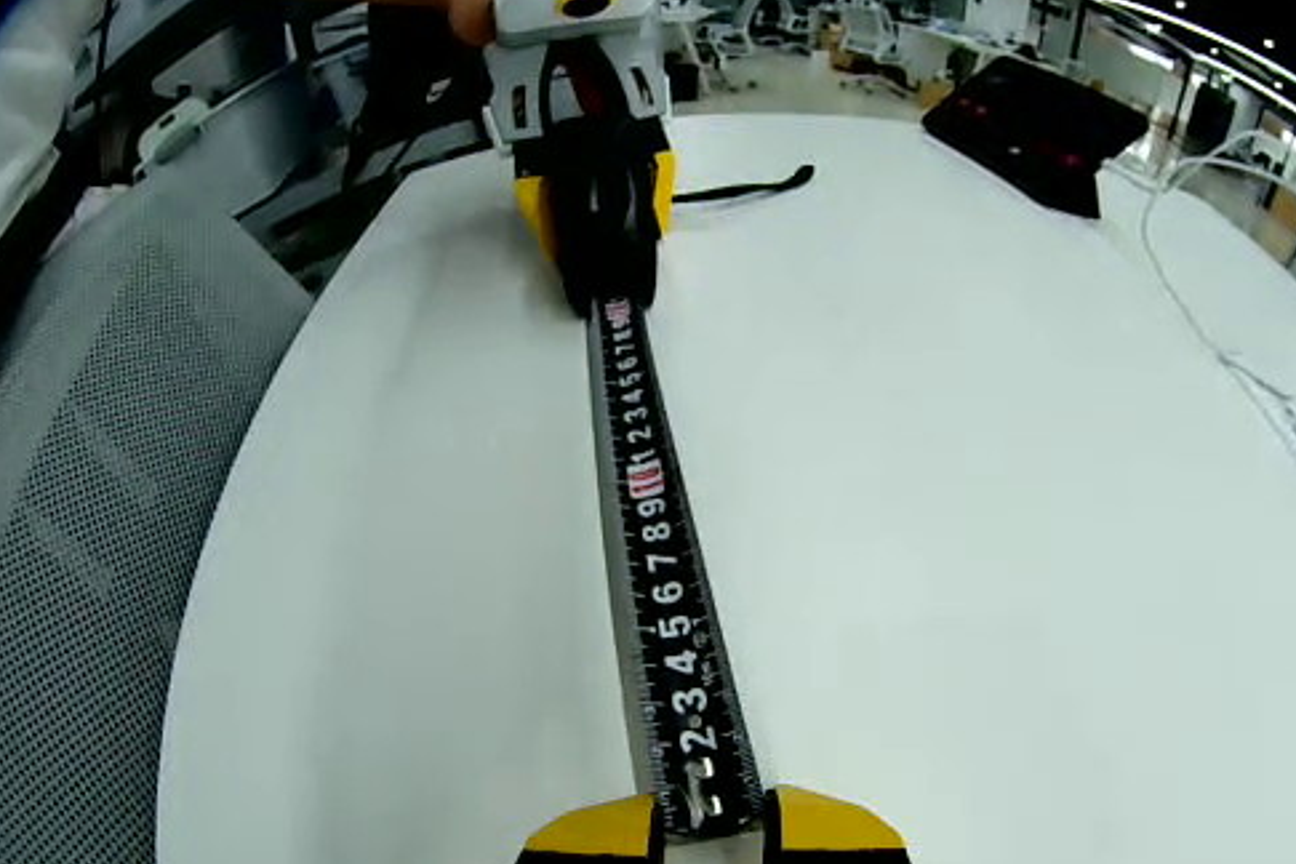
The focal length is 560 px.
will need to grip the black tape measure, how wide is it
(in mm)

26

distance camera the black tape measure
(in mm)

129

